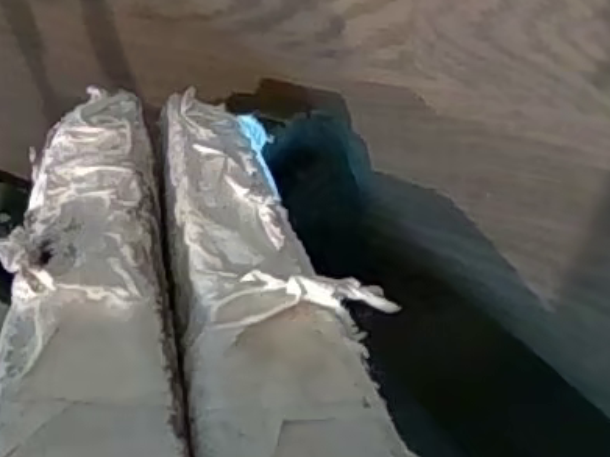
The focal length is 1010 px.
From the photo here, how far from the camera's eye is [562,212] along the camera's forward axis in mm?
571

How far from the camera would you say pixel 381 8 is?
22.19 inches

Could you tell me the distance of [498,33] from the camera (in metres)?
0.54

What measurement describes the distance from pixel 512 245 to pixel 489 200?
0.03 metres

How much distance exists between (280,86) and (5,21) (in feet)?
0.84

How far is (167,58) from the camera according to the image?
2.212ft

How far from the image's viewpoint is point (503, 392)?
1.854 ft

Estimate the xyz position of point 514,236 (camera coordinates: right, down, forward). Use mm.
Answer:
(109, 4, 595)

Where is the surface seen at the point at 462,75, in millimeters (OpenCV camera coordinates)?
(79, -80, 560)

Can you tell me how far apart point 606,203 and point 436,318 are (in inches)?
4.30

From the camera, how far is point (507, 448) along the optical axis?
527mm

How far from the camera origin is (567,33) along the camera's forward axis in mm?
517

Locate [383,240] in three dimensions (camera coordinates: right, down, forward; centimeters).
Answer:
(4.4, 0.8, 65.0)

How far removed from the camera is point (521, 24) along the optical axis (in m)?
0.53

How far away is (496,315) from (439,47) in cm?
16.7

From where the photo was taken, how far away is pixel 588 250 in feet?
1.89
